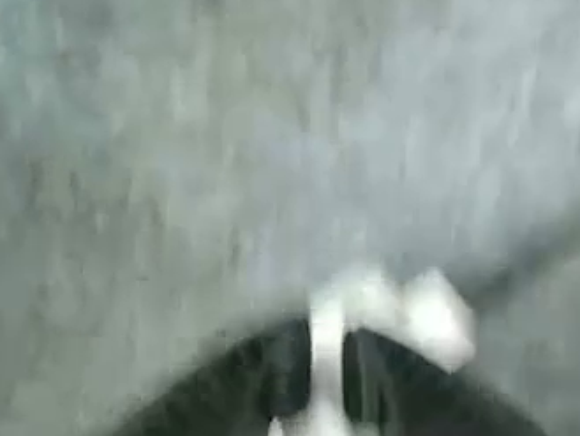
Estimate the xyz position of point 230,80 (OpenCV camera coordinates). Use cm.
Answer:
(-1.0, -2.3, 13.6)

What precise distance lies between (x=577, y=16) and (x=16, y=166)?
0.10 metres

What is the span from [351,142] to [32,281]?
2.39 inches

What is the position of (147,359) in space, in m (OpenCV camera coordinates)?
(-0.025, 0.025, 0.147)

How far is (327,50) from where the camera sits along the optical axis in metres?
0.13

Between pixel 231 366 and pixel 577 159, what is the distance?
69mm

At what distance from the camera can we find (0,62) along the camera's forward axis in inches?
5.48

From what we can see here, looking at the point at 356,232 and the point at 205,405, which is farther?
the point at 356,232

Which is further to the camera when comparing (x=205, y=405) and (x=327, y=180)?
(x=327, y=180)

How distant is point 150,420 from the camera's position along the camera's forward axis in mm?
102

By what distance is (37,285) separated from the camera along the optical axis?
5.73 inches

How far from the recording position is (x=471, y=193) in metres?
0.14

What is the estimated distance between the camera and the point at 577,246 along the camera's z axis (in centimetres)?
13.6

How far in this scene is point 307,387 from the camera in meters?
0.12

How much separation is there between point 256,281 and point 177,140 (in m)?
0.03

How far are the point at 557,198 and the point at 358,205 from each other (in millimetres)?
35

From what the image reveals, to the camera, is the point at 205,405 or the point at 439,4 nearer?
the point at 205,405

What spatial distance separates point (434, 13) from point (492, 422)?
0.223 feet

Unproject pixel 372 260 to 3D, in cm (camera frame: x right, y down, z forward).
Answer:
(1.5, 0.7, 13.9)

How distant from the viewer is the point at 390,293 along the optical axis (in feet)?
0.43

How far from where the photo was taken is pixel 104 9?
0.14m
